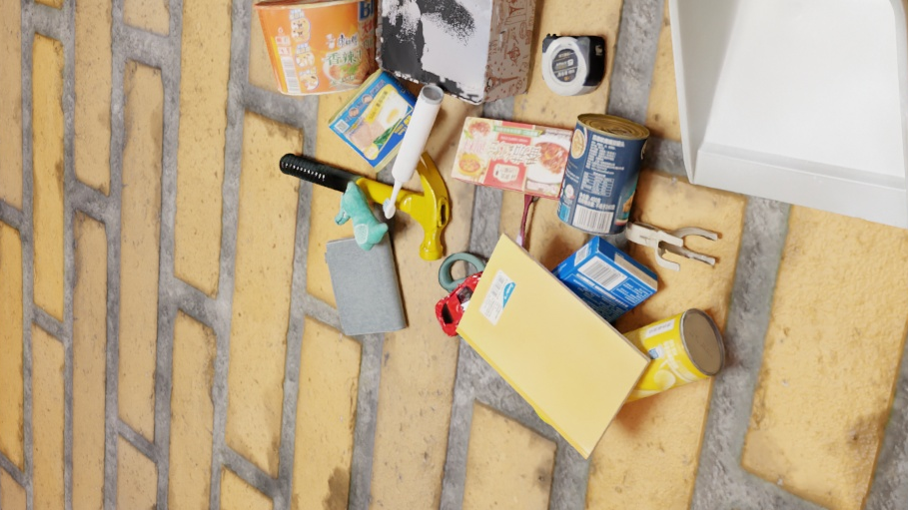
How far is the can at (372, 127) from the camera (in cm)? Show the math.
Edge pixels: (407, 89), (352, 150)
Physical size ≈ 9.9 cm
Size in pixels = √((407 - 352)² + (150 - 89)²) = 82 px
Focal length ≈ 920 px
Depth = focal length · physical size / size in pixels = 920 · 9.9 / 82 = 111.1 cm
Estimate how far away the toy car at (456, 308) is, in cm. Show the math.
Edge pixels: (476, 272), (450, 336)
Physical size ≈ 8.1 cm
Size in pixels = √((476 - 450)² + (336 - 272)²) = 69 px
Depth = focal length · physical size / size in pixels = 920 · 8.1 / 69 = 108.0 cm
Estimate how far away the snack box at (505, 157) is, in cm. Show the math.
Edge pixels: (457, 146), (567, 164)
Physical size ≈ 12.4 cm
Size in pixels = √((567 - 457)² + (164 - 146)²) = 111 px
Depth = focal length · physical size / size in pixels = 920 · 12.4 / 111 = 102.8 cm
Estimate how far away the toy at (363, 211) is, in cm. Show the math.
Edge pixels: (342, 193), (382, 240)
Physical size ≈ 7.8 cm
Size in pixels = √((382 - 342)² + (240 - 193)²) = 62 px
Depth = focal length · physical size / size in pixels = 920 · 7.8 / 62 = 115.7 cm
